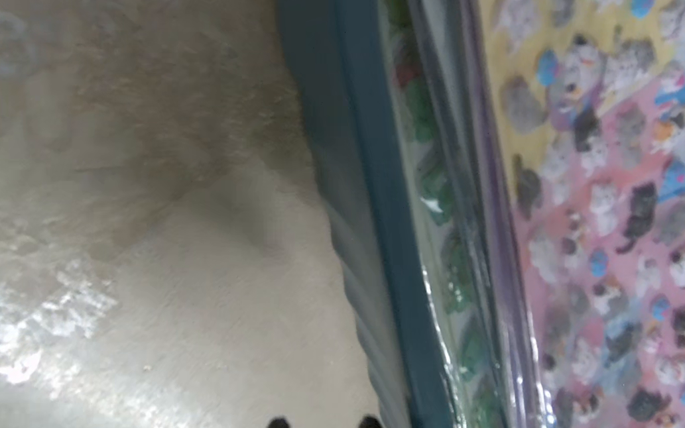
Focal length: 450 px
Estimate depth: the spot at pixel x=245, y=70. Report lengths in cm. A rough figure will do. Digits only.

11

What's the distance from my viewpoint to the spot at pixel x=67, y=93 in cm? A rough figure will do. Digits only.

10

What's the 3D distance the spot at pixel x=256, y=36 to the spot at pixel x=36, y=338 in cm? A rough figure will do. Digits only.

9

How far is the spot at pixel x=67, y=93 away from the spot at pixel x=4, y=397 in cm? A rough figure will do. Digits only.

7

